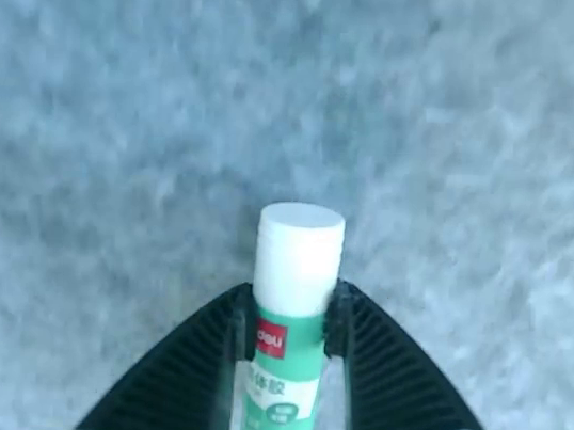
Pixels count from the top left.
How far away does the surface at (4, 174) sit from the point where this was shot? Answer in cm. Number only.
13.1

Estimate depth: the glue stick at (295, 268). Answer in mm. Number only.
110

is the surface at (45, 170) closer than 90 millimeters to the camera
no

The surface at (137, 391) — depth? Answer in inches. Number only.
3.5

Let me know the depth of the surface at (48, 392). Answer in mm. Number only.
180

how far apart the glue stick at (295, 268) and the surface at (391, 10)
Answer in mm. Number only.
60

